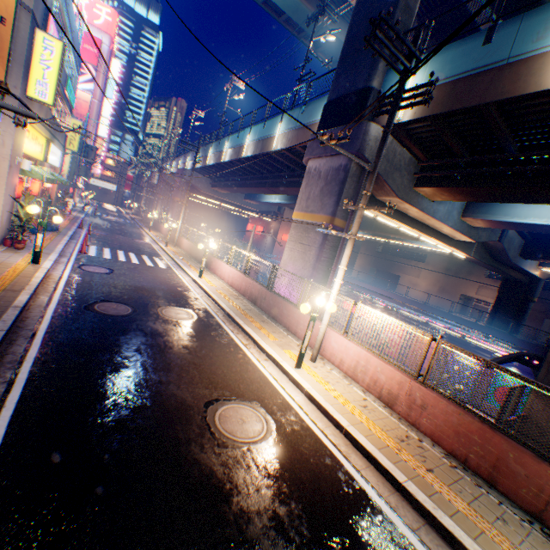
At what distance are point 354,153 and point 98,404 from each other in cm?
1229

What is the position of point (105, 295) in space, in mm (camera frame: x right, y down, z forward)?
(-6124, 729, 9922)

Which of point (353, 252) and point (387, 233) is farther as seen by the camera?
point (353, 252)

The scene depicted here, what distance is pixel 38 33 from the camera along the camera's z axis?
10.5 meters

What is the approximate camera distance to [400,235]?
3253 cm

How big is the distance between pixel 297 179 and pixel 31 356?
1991cm

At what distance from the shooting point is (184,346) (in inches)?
308

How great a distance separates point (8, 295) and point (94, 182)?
261 ft

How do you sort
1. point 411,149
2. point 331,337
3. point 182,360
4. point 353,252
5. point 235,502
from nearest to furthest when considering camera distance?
1. point 235,502
2. point 182,360
3. point 331,337
4. point 411,149
5. point 353,252

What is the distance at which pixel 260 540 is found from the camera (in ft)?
11.3

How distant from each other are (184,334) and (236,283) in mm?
7162

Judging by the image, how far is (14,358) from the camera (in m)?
5.34

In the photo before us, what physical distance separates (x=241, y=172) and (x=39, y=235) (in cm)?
2291

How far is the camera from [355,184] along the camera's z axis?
12.6 meters

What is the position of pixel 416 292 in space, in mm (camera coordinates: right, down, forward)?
(26490, 3301, 51531)

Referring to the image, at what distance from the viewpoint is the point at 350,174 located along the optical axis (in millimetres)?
12328

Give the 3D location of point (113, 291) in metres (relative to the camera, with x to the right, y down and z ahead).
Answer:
(-6.18, 0.64, 10.48)

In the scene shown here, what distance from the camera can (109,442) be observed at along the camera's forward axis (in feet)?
13.7

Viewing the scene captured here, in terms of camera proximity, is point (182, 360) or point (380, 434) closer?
point (380, 434)

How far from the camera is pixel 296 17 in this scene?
81.7 feet

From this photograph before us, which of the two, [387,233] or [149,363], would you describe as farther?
[387,233]

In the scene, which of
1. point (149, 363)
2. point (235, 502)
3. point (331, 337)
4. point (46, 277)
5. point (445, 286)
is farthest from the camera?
point (445, 286)

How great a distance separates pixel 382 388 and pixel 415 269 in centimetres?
5141
